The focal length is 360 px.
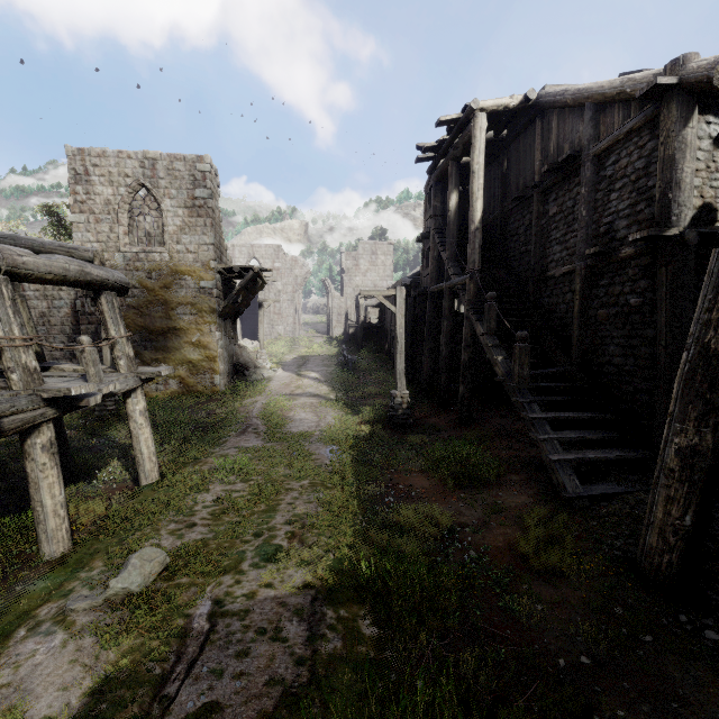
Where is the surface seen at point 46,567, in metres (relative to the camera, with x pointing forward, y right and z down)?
(5.70, -4.96, 3.30)

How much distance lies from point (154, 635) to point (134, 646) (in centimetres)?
20

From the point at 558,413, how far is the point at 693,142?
5.95 metres

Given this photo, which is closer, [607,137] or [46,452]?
[46,452]

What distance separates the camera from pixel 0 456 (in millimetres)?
10930

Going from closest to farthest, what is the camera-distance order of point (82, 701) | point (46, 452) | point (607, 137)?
1. point (82, 701)
2. point (46, 452)
3. point (607, 137)

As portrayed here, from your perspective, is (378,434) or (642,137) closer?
(642,137)

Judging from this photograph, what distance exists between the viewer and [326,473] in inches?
335

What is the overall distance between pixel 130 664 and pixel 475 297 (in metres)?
11.6

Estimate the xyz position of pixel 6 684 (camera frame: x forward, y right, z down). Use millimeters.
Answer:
(3533, -3472, 3196)

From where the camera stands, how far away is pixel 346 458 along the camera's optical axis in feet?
30.8

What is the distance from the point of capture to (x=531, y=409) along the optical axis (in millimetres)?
8531

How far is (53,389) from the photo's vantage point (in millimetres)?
5652

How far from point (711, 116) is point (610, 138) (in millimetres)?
1899

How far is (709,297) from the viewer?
4.14m

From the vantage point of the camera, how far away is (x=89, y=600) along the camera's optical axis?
452 centimetres

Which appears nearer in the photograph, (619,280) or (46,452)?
(46,452)

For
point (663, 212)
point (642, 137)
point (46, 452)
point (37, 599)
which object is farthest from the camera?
point (642, 137)

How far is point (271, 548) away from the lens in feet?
18.6

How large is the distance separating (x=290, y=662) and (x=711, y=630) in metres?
4.65

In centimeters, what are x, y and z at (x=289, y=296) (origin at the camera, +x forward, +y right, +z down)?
(4162, -813, -735)

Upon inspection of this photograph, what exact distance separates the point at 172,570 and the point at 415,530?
380cm

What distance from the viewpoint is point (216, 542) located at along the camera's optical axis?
5918 millimetres
